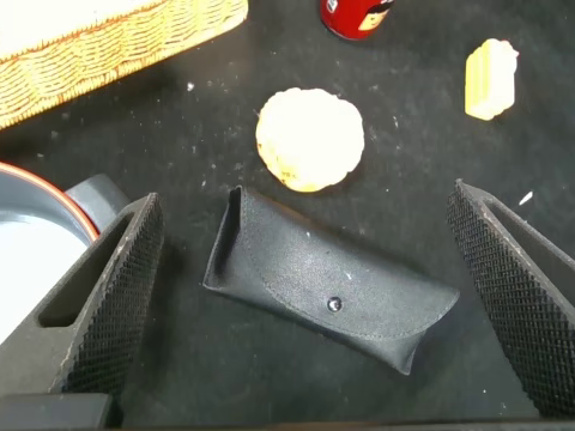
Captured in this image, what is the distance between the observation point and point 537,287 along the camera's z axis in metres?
0.08

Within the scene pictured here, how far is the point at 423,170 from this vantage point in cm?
33.8

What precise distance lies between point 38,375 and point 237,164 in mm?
235

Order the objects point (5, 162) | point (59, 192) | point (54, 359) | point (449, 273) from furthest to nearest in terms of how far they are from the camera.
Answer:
point (449, 273) > point (5, 162) > point (59, 192) > point (54, 359)

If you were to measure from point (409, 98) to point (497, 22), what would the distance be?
0.17m

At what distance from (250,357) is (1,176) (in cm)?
17.9

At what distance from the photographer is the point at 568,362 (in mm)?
74

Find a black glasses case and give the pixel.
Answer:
(331, 297)

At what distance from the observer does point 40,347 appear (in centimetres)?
6.7

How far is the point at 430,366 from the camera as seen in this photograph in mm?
293

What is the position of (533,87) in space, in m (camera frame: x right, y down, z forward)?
(0.257, -0.134, 0.410)

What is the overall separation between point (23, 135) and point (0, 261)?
8.3 centimetres

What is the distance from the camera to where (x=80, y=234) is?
0.24 metres

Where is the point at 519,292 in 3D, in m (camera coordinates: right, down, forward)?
(0.052, 0.017, 0.088)

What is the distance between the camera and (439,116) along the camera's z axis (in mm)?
360

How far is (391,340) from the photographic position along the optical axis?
0.26 m

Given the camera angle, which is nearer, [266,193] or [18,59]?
[18,59]
